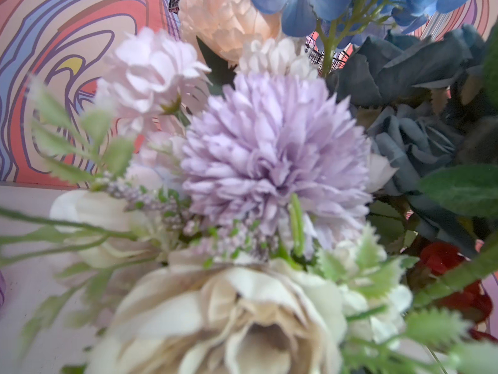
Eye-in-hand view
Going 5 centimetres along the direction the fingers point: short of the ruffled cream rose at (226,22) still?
yes
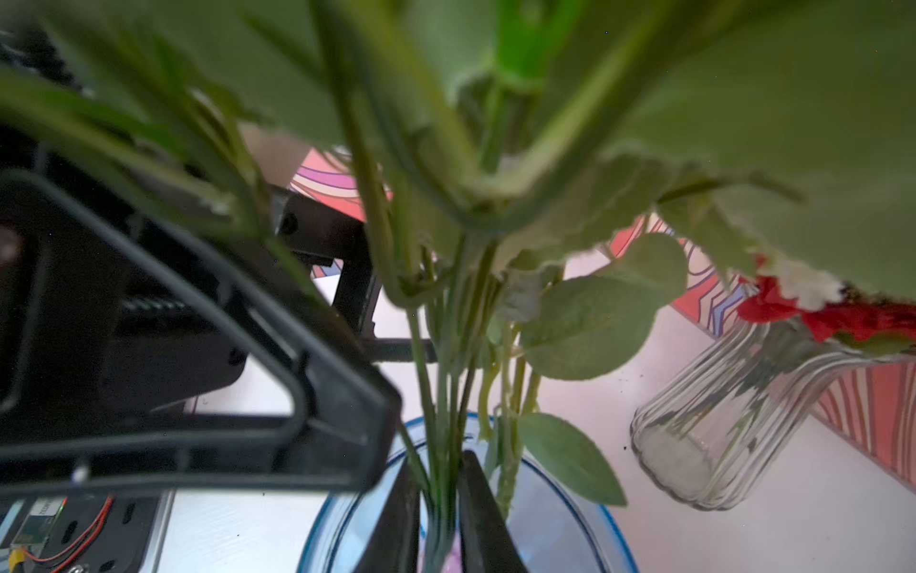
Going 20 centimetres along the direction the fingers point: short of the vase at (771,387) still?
no
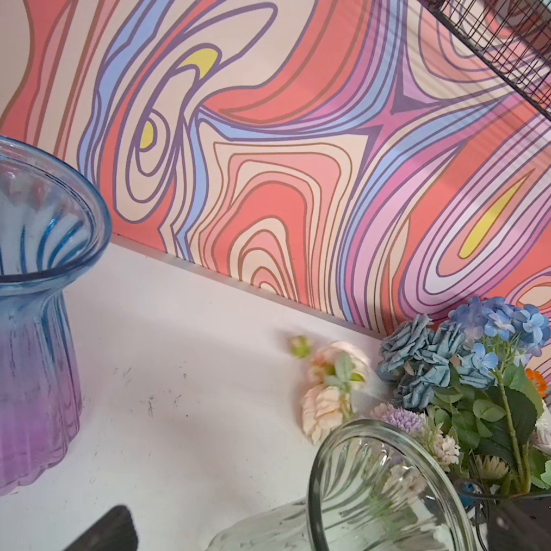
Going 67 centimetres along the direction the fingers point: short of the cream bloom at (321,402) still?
no
